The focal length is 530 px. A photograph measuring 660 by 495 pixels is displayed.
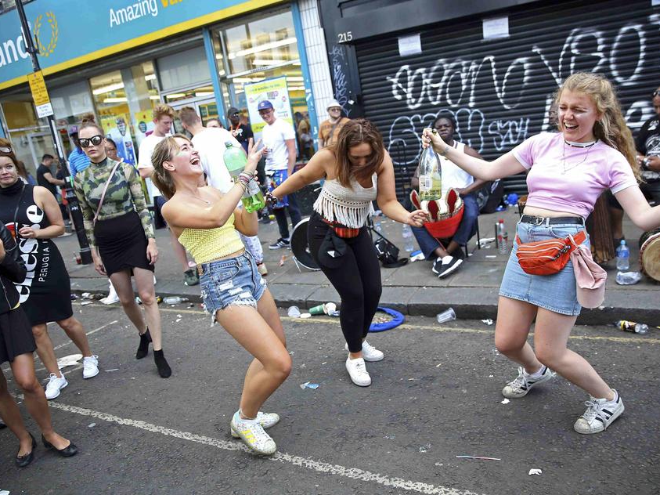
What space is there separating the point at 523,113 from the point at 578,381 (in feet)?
22.4

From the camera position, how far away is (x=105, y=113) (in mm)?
14598

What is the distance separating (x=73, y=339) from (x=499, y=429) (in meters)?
3.80

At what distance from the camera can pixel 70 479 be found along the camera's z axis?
344 cm

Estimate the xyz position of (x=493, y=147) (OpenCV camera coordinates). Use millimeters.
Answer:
(2868, -1749, 9266)

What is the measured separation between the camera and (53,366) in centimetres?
472

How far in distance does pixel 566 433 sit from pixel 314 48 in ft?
28.7

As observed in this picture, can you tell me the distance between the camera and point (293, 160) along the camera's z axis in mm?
8458

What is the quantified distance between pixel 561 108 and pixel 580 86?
171 millimetres

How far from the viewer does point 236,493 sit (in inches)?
120

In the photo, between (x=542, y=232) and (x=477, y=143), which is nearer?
(x=542, y=232)

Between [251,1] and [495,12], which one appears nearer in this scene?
[495,12]

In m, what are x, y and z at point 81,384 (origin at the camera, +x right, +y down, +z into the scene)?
(-2.29, 1.26, 4.89)

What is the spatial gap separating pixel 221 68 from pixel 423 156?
909 cm

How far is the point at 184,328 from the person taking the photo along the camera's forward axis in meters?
6.04

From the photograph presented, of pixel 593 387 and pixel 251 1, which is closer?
pixel 593 387

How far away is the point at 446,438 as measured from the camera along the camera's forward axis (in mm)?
3248

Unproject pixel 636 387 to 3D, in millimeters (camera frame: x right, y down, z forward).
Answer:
(2047, 934, 3528)

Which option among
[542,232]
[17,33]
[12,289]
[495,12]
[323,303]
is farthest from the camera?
[17,33]

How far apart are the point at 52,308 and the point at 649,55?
847cm

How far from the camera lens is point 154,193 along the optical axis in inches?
437

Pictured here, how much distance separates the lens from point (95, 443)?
12.6ft

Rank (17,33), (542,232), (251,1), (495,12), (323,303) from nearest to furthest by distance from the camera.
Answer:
(542,232), (323,303), (495,12), (251,1), (17,33)
